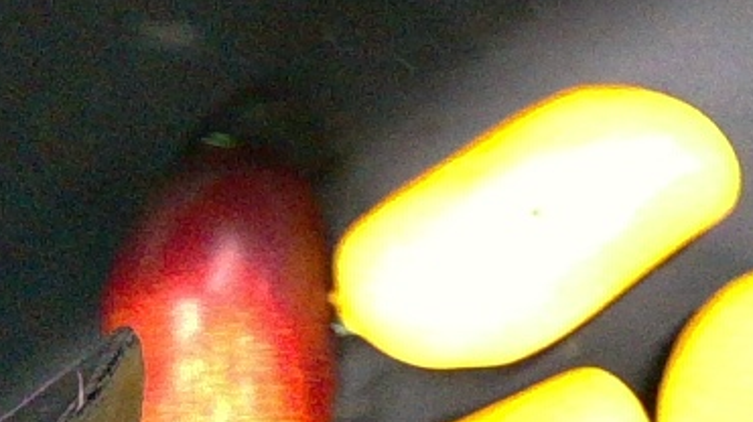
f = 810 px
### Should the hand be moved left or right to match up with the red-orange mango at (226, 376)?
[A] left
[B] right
[A]

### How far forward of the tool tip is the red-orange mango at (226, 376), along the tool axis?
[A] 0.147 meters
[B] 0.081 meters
[B]

